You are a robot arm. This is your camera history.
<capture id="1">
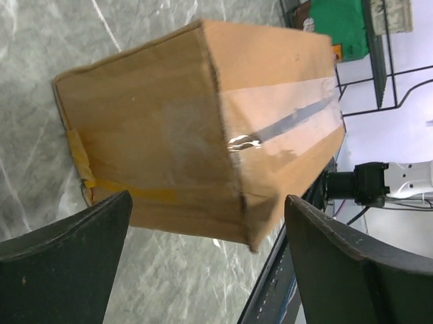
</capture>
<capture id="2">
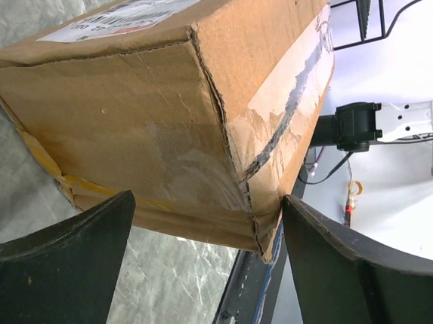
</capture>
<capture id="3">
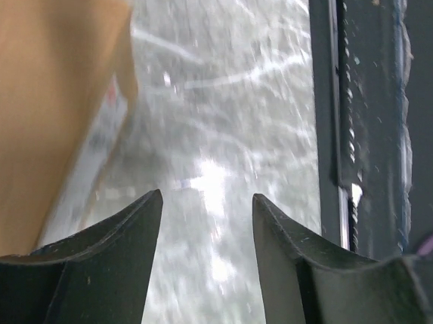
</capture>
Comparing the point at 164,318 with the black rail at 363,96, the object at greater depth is the black rail at 363,96.
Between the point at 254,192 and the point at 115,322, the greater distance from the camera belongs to the point at 254,192.
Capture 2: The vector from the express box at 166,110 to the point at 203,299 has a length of 28 centimeters.
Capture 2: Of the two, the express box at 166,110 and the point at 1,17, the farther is the point at 1,17.
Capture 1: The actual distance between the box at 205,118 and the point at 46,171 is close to 13 centimeters.
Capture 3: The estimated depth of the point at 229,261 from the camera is 26 centimeters.
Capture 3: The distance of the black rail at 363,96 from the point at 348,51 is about 5 centimeters.
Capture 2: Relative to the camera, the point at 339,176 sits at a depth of 93 centimeters.
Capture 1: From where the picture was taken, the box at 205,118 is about 14 centimeters away.
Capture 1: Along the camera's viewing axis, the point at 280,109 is 17 centimeters out.
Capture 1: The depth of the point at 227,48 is 14 centimeters.
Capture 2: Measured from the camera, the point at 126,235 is 14 centimeters away.
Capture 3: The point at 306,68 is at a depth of 27 centimeters.
